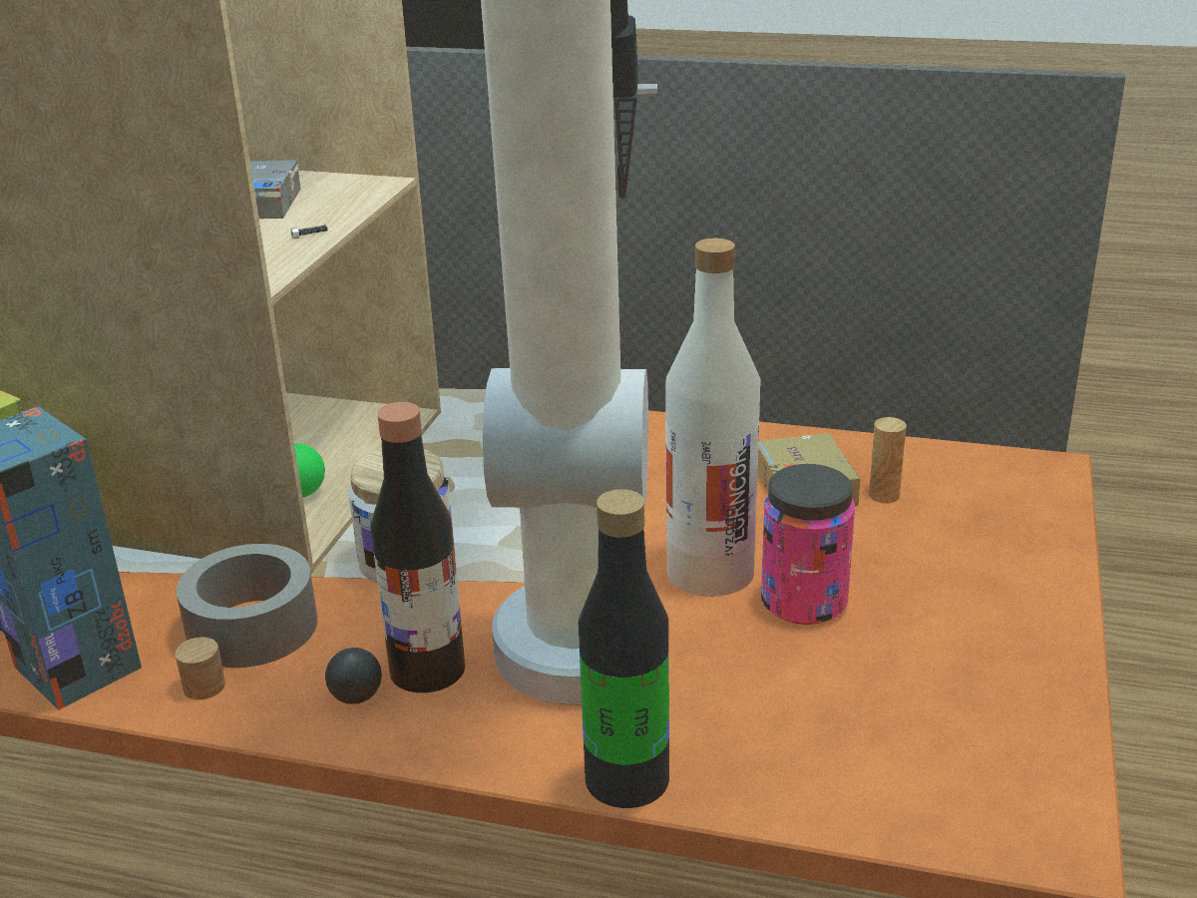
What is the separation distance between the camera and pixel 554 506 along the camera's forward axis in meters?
0.998

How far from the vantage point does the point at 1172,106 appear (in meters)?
4.490

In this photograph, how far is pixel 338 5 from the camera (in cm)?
127.8

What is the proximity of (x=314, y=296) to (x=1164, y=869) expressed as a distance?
122.1cm

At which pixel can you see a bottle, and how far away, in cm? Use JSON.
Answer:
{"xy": [712, 440], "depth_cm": 109.8}

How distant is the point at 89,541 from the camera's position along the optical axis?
1.035 meters

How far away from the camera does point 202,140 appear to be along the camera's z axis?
103.3 centimetres

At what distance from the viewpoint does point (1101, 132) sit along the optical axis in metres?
1.550

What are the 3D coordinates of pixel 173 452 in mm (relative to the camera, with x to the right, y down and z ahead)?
(-366, 3, 1192)

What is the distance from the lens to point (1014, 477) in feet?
4.355

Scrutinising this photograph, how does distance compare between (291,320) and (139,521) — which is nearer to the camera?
(139,521)

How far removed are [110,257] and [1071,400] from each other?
1.152m

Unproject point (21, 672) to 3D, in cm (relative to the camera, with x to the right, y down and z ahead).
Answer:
(-46.0, 17.8, 110.3)

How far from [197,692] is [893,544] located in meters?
0.605

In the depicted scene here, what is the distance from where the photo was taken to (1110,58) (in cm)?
503.5

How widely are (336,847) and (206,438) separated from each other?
0.783m

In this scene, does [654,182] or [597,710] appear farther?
[654,182]

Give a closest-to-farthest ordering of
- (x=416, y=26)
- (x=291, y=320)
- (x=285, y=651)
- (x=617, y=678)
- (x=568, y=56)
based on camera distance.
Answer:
(x=568, y=56) → (x=617, y=678) → (x=285, y=651) → (x=291, y=320) → (x=416, y=26)
